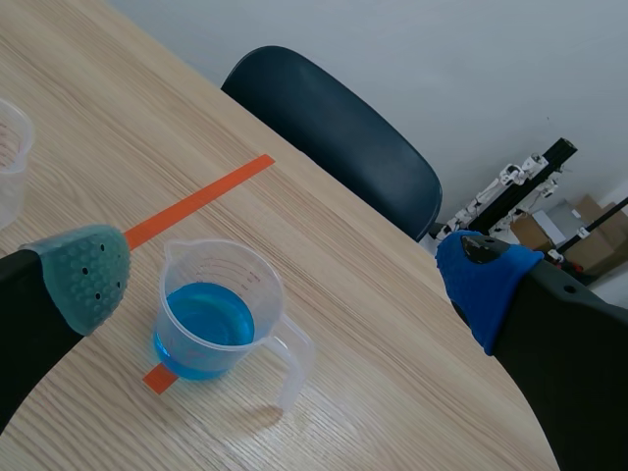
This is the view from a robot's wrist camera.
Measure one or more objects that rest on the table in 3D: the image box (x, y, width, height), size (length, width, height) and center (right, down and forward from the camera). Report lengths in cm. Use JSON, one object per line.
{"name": "clear plastic measuring cup", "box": [154, 239, 161, 171], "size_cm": [13.3, 8.9, 8.6], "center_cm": [-6.3, 7.3, 31.5]}

